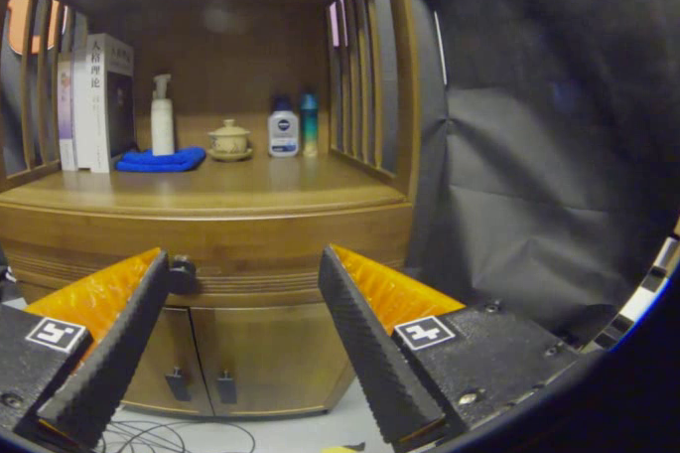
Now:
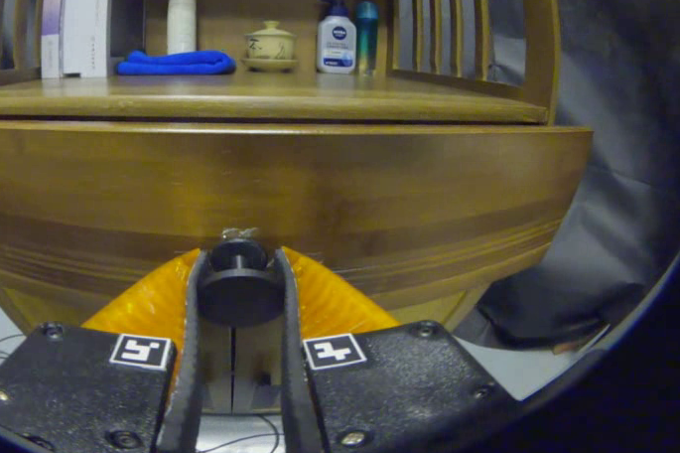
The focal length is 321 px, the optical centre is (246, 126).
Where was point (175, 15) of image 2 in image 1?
[156, 118]
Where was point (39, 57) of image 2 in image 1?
[59, 153]
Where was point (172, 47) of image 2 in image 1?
[155, 143]
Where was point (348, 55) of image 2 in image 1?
[292, 141]
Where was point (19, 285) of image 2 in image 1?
hidden
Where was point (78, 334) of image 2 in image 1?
on the gripper
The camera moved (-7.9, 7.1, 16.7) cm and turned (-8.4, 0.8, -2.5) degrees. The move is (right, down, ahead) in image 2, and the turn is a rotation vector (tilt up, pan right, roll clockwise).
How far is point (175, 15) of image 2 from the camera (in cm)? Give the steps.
In image 1: (156, 118)
Lens distortion: too large to triangulate
Depth ~ 45.8 cm
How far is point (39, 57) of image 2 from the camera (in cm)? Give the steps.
In image 1: (59, 153)
Lens distortion: too large to triangulate
Depth ~ 35.5 cm
